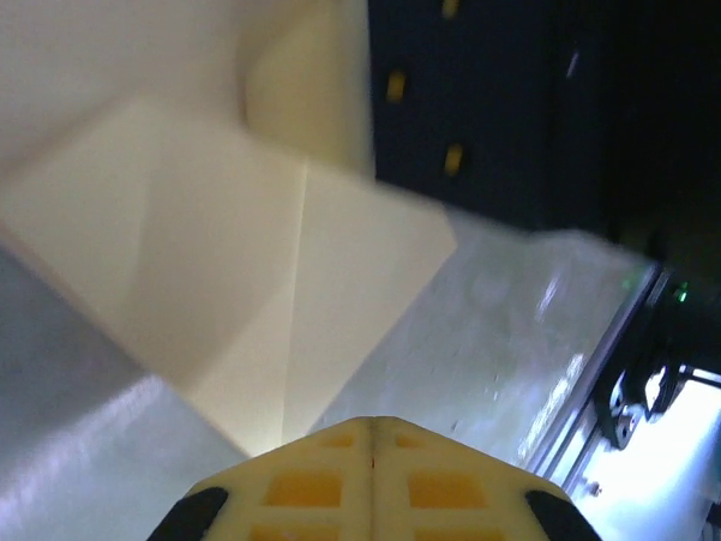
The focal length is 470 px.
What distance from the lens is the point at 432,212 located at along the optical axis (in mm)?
160

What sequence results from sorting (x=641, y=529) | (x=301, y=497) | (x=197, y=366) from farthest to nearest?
(x=641, y=529)
(x=197, y=366)
(x=301, y=497)

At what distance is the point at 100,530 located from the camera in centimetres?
10.7

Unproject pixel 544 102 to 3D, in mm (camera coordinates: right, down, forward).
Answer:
(32, -29, 80)

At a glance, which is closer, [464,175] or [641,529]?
[464,175]

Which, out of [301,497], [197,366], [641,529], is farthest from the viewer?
[641,529]

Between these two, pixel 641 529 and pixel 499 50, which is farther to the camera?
pixel 641 529

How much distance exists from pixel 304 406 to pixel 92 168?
0.275 ft

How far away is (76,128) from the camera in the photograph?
0.090 m

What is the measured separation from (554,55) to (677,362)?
30.8cm

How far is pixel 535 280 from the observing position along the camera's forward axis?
0.215 metres

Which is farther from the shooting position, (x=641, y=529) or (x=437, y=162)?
(x=641, y=529)

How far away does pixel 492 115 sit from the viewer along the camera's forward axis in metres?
0.082

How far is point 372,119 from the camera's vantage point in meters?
0.085

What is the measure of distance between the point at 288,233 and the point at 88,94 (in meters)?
0.054

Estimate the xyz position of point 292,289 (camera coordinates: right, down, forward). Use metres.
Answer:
(-0.019, 0.005, 0.129)

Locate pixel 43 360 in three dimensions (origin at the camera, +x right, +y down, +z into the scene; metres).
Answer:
(-0.062, 0.018, 0.093)

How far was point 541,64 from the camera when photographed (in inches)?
3.07

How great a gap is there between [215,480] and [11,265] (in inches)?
2.23

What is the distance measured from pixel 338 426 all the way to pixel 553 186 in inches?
2.34

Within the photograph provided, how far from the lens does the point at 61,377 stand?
0.096 m

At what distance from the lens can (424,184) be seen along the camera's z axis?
8.7cm

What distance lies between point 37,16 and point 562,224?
10.3 centimetres
